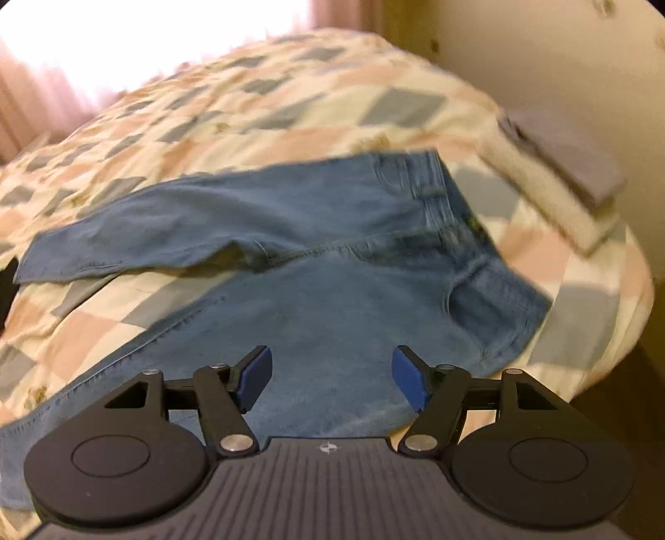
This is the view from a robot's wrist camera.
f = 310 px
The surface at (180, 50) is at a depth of 1.278 metres.
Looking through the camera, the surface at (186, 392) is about 0.080 metres away.
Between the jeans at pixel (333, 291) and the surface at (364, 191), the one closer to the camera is the jeans at pixel (333, 291).
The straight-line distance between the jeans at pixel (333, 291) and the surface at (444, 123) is 0.469 metres.
